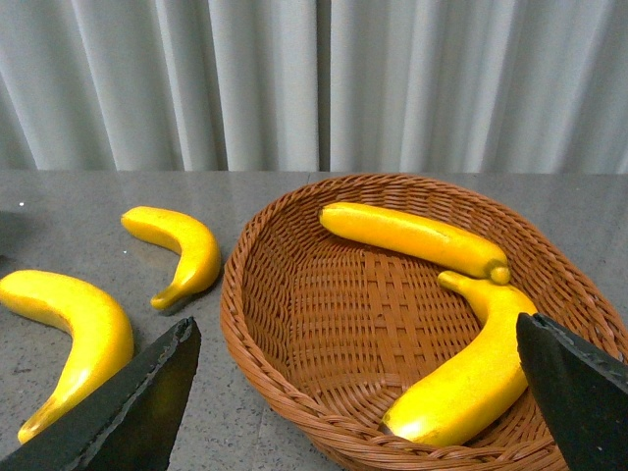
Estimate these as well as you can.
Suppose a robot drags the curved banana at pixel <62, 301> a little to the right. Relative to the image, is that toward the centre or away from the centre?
Toward the centre
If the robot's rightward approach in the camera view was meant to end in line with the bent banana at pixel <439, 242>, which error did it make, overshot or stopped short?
Stopped short
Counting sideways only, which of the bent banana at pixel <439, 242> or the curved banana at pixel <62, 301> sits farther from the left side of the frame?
The bent banana
